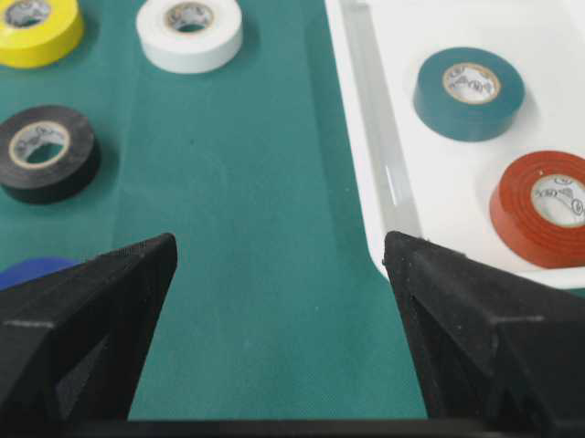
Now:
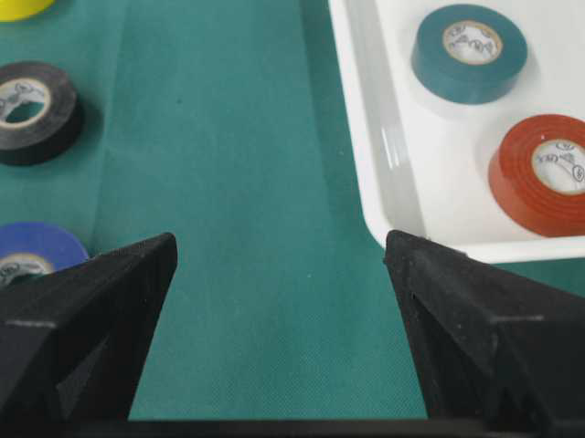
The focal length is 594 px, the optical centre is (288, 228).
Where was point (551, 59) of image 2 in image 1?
[549, 98]
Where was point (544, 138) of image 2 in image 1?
[543, 173]
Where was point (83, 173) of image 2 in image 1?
[99, 211]
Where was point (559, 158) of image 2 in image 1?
[558, 192]
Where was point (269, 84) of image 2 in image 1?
[277, 124]
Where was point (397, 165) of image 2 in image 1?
[400, 201]
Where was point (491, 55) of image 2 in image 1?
[490, 94]
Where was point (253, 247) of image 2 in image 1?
[262, 281]
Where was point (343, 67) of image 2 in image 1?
[347, 108]
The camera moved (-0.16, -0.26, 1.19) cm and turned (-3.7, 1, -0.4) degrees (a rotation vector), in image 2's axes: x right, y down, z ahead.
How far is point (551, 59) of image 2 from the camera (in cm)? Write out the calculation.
In image 1: (549, 98)
Lens distortion: small
With the camera's turn undone = (549, 98) rotated by (3.7, -1, 0.4) degrees = (542, 60)
Disparity in x = 542 - 551 = -9 px, too small to triangulate
Estimated depth ~ 39.6 cm
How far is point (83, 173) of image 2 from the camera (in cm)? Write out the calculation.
In image 1: (99, 211)
Lens distortion: small
With the camera's turn undone = (99, 211) rotated by (3.7, -1, 0.4) degrees = (87, 171)
Disparity in x = 87 - 83 = 4 px, too small to triangulate
Estimated depth ~ 34.7 cm
